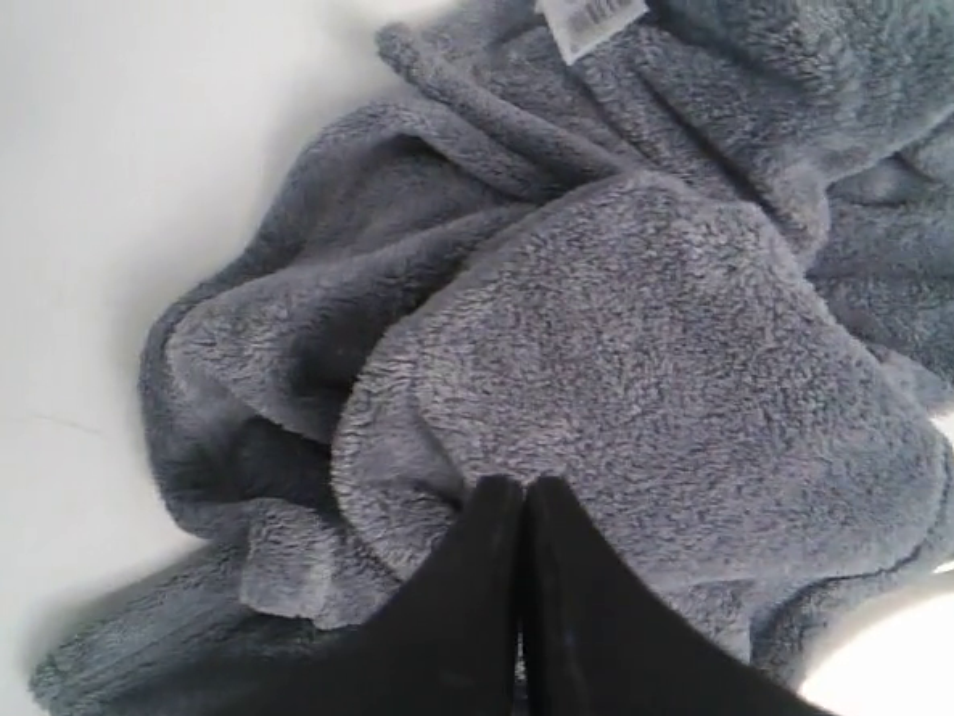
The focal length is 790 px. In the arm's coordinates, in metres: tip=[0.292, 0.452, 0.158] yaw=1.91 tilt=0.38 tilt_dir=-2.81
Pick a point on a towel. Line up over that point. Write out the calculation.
Towel: pixel (644, 356)
Going straight down, the gripper lands at: (507, 460)
Offset right in the picture ≈ 0.033 m
Offset up in the picture ≈ 0.037 m
Picture right, in the arm's axes = (cos(yaw), sin(yaw)) = (cos(1.91), sin(1.91)) = (-0.333, 0.943)
Picture up, in the arm's axes = (-sin(yaw), cos(yaw)) = (-0.943, -0.333)
Move = offset right · picture right + offset up · picture up = 0.033 · (-0.333, 0.943) + 0.037 · (-0.943, -0.333) = (-0.046, 0.019) m
New position = tip + move = (0.292, 0.452) + (-0.046, 0.019) = (0.246, 0.471) m
Distance to move = √((-0.046)² + 0.019²) = 0.050 m
Lined up to begin with (within 0.02 m)? 0.050 ≥ 0.02, so no
